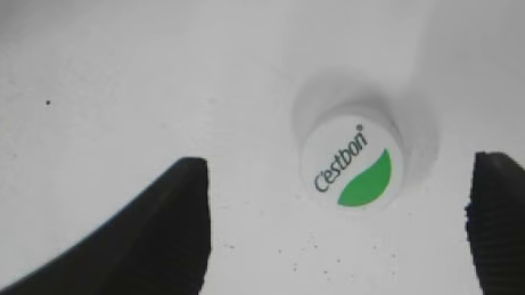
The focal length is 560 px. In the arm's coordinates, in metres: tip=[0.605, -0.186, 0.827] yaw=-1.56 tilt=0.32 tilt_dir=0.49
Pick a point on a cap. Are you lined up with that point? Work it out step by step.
Cap: at (353, 160)
Going straight down, the gripper lands at: (357, 157)
Gap right in the image ≈ -0.001 m
Gap up in the image ≈ -0.001 m
Image right, in the arm's axes = (cos(yaw), sin(yaw)) = (cos(-1.56), sin(-1.56)) = (0.011, -1.000)
Image up, in the arm's axes = (-sin(yaw), cos(yaw)) = (1.000, 0.011)
Move = gap right × image right + gap up × image up = -0.001 × (0.011, -1.000) + (-0.001) × (1.000, 0.011) = (-0.001, 0.001) m
Target = tip + move = (0.605, -0.186) + (-0.001, 0.001) = (0.604, -0.185) m
Length of the move = √((-0.001)² + 0.001²) = 0.001 m
Lined up (within 0.02 m)? 0.001 < 0.02, so yes
